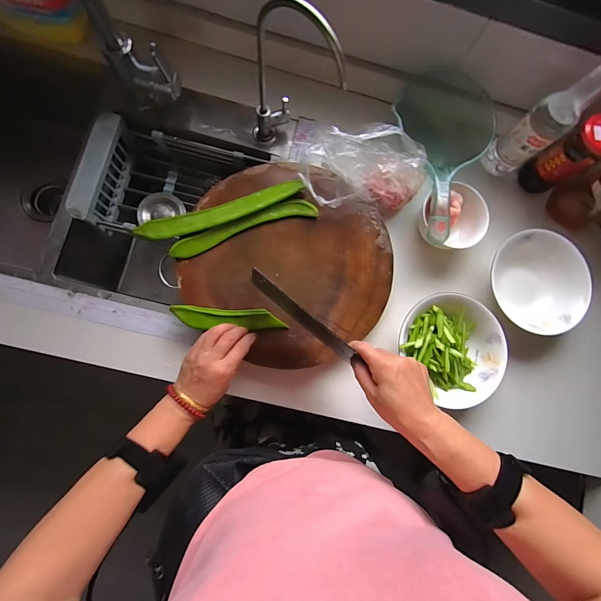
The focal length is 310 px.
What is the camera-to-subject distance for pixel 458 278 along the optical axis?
0.535m

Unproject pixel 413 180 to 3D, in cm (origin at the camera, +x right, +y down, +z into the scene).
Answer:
(18.9, -20.1, 51.1)

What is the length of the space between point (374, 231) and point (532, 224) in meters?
0.289

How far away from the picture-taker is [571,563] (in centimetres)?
25.6

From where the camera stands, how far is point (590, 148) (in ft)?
1.494

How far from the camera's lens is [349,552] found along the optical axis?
200mm

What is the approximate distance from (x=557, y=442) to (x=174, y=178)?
0.940 m

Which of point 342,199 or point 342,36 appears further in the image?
point 342,36

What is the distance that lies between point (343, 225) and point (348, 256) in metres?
0.054

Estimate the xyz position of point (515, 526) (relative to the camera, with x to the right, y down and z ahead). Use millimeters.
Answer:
(200, 210, 284)

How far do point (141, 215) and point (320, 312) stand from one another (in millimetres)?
383

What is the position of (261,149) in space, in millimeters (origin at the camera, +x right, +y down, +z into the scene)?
(-70, -275, 557)

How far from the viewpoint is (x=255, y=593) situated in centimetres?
17.2

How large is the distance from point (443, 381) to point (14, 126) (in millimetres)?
1033

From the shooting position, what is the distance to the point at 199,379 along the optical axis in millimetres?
389

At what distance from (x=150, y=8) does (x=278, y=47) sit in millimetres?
211

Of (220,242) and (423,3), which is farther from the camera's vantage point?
(423,3)

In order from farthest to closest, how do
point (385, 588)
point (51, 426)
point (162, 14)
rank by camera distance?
point (51, 426) → point (162, 14) → point (385, 588)

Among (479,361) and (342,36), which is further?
(342,36)

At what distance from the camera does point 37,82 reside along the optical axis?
67.5 centimetres

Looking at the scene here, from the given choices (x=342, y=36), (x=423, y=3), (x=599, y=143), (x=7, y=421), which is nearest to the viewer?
(x=599, y=143)

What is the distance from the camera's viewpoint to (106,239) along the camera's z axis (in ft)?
1.942

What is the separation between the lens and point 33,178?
73.7 cm
